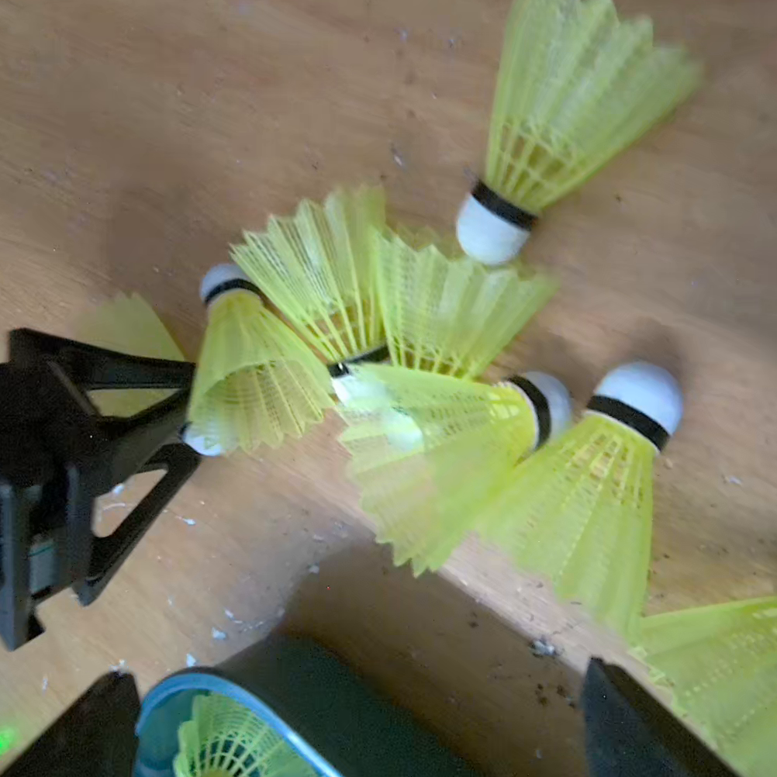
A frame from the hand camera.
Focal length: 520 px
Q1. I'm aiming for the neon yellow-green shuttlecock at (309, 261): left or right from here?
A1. left

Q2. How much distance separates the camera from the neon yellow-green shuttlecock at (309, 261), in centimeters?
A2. 19.3 centimetres

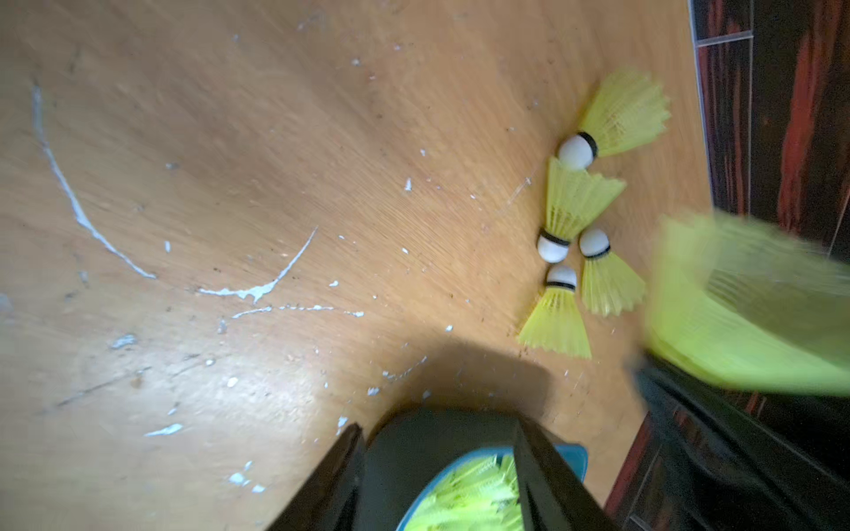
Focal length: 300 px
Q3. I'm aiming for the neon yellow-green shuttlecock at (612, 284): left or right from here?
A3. right

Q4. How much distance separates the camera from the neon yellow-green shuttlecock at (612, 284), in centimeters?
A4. 30.6 centimetres

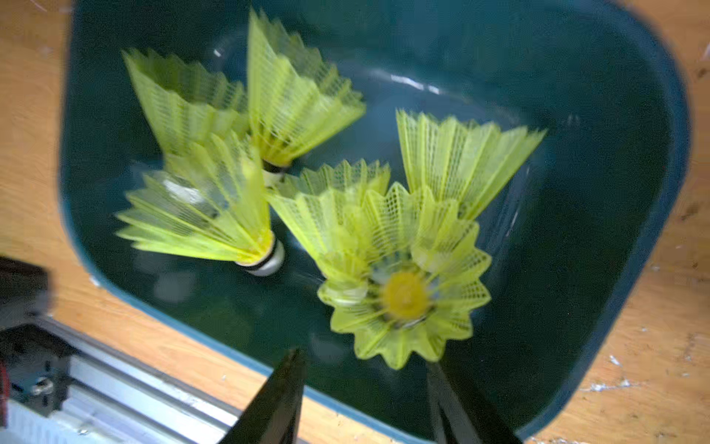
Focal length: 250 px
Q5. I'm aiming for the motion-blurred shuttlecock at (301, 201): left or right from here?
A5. left

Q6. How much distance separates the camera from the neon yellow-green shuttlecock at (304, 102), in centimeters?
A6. 12.2 centimetres

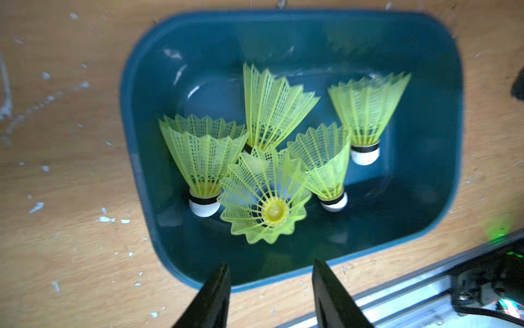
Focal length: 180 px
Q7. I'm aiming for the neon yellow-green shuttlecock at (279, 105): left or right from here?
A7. right

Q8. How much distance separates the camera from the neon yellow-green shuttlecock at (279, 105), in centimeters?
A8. 14.8 centimetres

